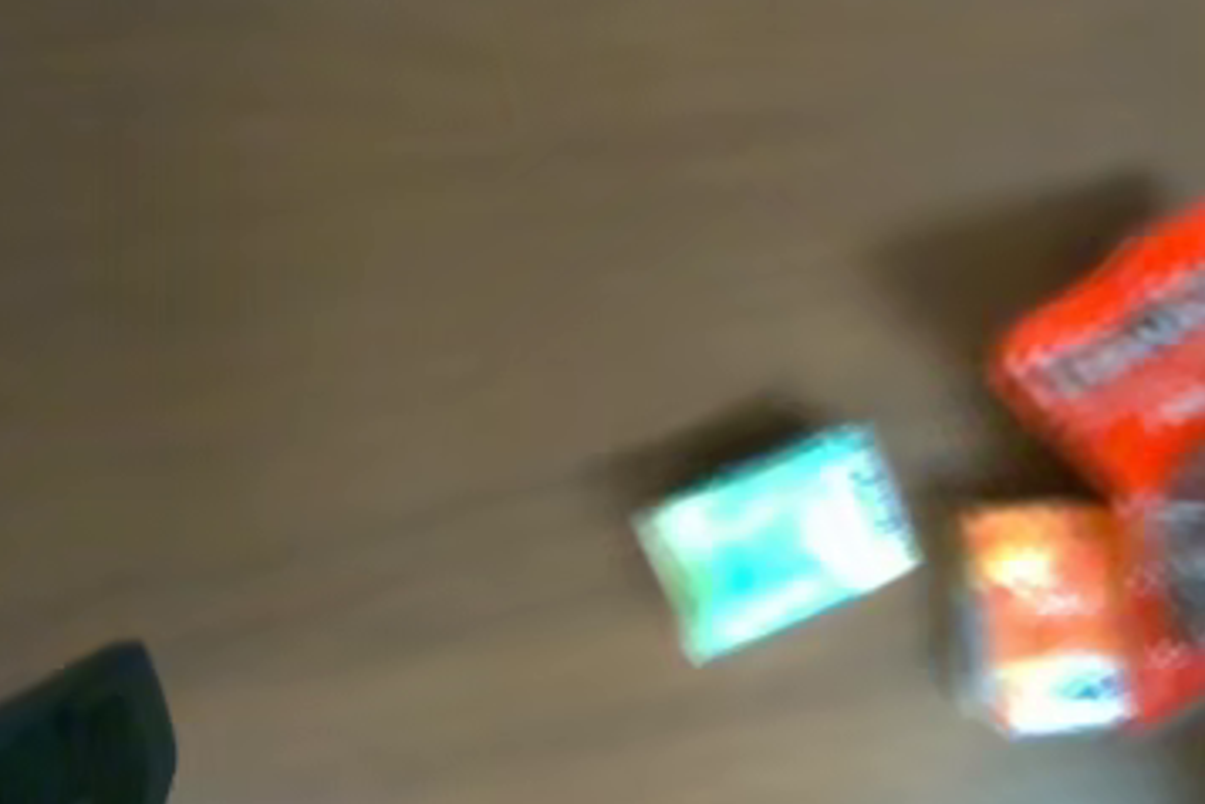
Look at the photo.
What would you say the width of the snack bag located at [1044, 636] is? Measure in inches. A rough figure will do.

~2 in

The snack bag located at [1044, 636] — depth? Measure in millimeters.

~376 mm

